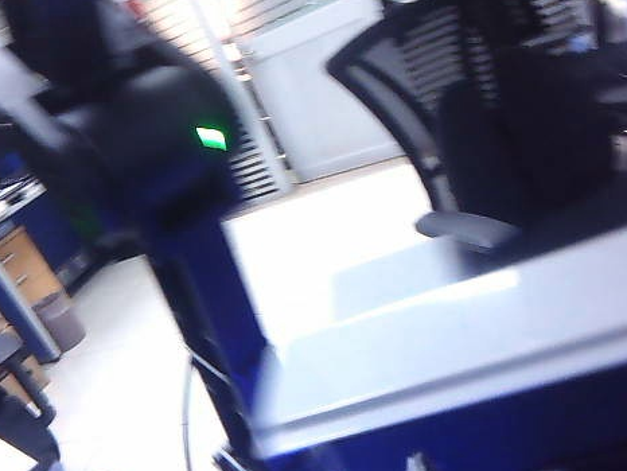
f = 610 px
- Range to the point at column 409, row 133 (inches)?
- 54.1 in
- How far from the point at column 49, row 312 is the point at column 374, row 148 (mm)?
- 1849 mm
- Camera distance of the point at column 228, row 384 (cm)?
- 32.1 cm
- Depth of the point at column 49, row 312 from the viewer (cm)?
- 289.7 cm
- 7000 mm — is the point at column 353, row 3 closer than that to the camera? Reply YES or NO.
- YES
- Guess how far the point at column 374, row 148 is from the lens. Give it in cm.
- 331.9 cm
